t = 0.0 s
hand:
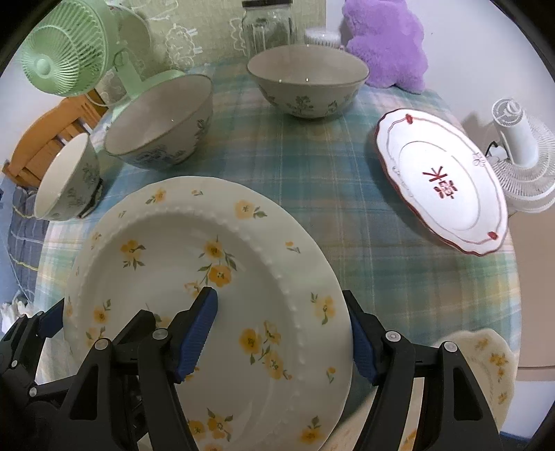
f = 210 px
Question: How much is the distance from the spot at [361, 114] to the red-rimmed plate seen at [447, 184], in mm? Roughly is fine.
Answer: 133 mm.

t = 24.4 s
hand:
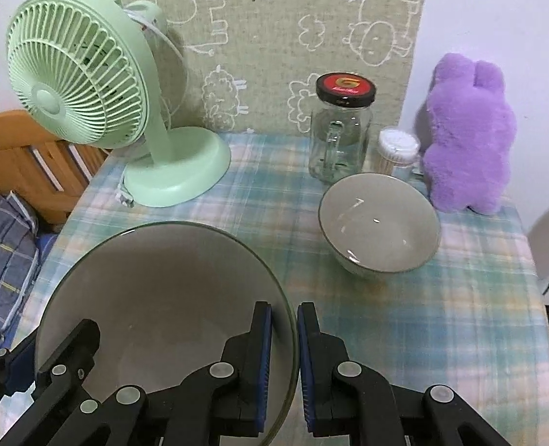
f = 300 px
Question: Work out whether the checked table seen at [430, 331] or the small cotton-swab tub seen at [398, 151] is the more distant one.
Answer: The small cotton-swab tub.

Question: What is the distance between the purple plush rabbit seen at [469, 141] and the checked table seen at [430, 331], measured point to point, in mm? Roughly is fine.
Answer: 236 mm.

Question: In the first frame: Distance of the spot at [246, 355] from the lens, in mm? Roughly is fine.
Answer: 112 mm.

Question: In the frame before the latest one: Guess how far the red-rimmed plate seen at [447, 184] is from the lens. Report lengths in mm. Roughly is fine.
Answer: 168 mm.

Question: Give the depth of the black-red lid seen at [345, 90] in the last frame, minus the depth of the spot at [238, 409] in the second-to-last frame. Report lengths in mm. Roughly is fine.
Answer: 207 mm.

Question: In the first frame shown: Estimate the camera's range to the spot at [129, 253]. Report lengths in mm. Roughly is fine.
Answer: 125 mm.

